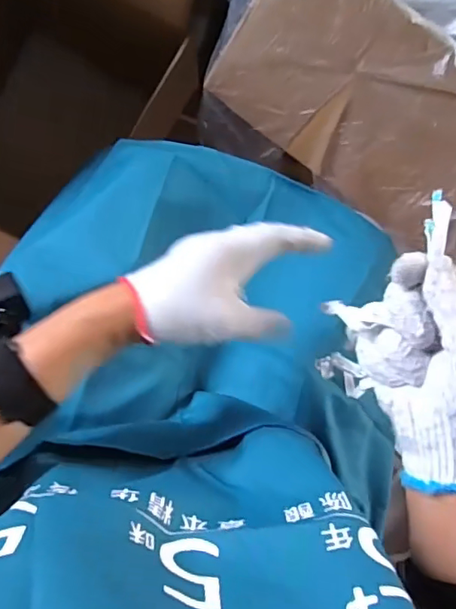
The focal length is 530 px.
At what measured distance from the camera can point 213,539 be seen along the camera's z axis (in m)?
0.296

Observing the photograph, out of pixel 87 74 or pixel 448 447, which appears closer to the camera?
pixel 448 447

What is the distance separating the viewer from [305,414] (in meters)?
0.504

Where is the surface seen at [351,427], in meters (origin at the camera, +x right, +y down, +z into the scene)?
(0.117, 0.116, 0.521)

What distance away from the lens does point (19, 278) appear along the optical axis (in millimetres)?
486

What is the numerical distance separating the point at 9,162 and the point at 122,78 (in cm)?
25.6

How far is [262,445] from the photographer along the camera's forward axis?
390 mm

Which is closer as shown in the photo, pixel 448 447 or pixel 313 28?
pixel 448 447

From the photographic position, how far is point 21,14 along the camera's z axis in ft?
2.629

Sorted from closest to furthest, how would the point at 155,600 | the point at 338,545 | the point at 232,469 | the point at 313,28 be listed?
1. the point at 155,600
2. the point at 338,545
3. the point at 232,469
4. the point at 313,28

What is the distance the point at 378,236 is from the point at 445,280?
24.4 cm

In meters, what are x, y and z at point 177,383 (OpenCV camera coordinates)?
(-0.051, 0.076, 0.528)

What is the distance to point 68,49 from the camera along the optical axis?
87.3cm

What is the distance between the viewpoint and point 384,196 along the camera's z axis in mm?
633

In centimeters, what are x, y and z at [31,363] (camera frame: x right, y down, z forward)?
(-12.0, 3.5, 32.1)

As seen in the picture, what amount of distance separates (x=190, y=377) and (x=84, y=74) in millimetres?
646

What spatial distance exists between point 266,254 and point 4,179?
74.2 centimetres

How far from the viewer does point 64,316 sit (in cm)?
33.7

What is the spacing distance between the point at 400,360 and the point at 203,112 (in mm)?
496

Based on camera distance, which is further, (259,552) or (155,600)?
(259,552)

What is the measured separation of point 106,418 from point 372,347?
9.44 inches

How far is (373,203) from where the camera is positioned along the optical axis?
644 mm

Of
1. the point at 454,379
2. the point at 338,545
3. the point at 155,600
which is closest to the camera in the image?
the point at 155,600
